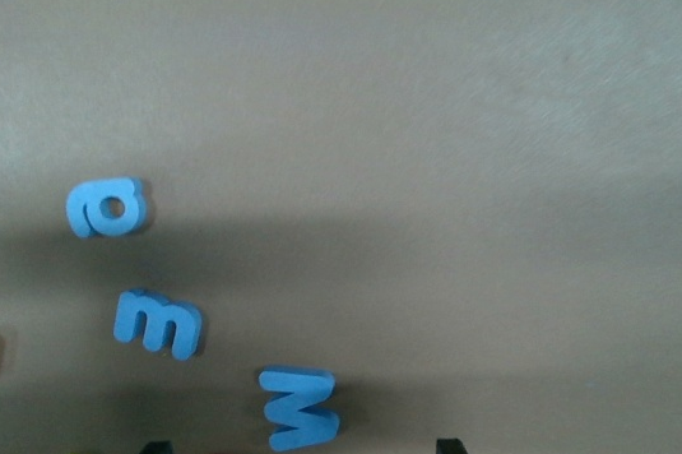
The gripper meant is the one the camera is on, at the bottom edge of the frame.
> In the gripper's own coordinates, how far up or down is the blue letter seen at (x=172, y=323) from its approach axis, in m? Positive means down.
-0.029
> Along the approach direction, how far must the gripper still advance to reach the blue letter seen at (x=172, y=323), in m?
0.062
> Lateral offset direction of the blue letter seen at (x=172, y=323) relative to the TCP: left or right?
left
